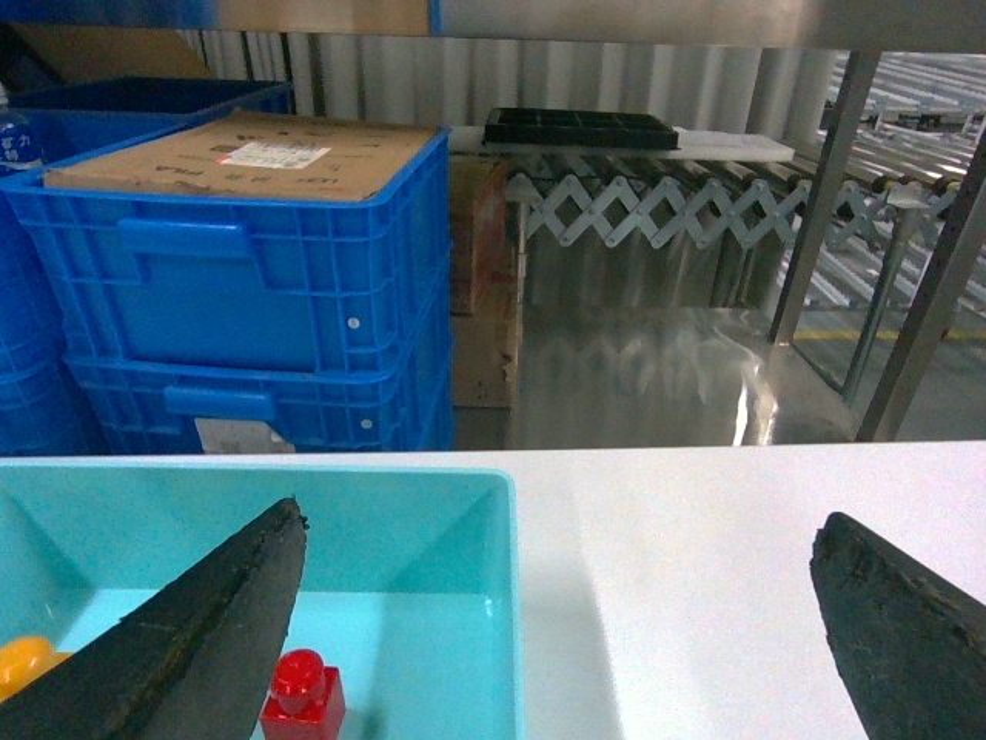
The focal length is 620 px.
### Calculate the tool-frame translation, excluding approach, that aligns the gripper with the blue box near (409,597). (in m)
left: 0.071 m, then down: 0.252 m

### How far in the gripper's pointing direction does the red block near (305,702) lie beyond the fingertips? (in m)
0.101 m

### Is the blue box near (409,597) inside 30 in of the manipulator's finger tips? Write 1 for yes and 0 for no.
1

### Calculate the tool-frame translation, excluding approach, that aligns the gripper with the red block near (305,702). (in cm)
left: 10.2 cm, then down: 20.7 cm

